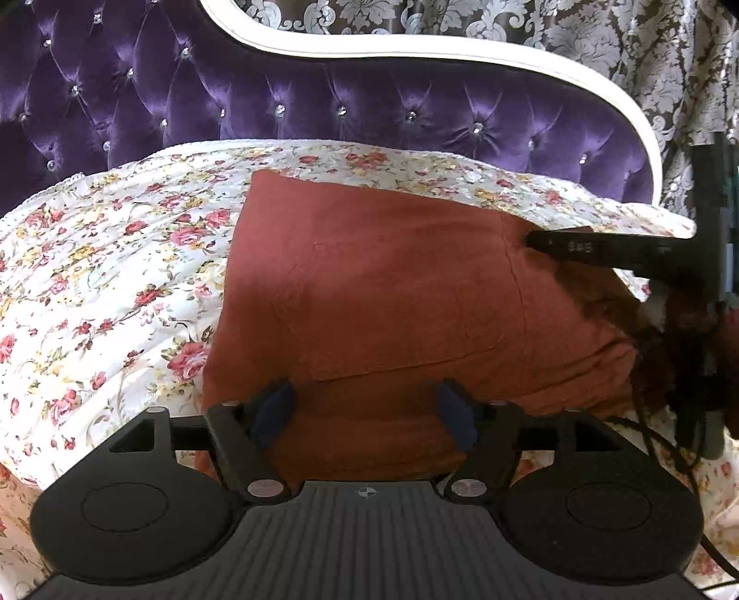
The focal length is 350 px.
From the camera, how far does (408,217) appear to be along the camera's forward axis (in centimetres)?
24.0

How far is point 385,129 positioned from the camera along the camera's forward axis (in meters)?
0.453

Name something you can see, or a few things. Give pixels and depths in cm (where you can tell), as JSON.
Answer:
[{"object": "floral sheet", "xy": [115, 276], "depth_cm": 21.3}, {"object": "black cable", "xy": [665, 443]}]

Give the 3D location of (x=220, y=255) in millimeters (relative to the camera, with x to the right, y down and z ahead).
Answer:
(-109, -39, 240)

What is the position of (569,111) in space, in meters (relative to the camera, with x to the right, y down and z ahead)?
(0.313, -0.301, 0.395)

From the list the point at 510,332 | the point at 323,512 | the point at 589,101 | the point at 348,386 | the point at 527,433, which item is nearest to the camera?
the point at 323,512

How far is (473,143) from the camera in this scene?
0.445 m

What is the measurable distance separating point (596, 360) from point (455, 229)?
0.130 meters

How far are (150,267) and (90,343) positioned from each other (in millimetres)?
79

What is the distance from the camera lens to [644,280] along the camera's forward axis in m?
0.277

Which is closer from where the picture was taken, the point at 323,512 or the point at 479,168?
the point at 323,512

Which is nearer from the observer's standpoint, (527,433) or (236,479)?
(236,479)

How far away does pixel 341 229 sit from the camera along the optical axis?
22.4 centimetres

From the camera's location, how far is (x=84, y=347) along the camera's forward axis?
16.4cm

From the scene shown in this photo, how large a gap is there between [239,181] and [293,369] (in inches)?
10.85

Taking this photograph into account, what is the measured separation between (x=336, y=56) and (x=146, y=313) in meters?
0.451

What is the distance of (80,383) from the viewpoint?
5.84 inches

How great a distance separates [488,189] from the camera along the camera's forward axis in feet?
1.238
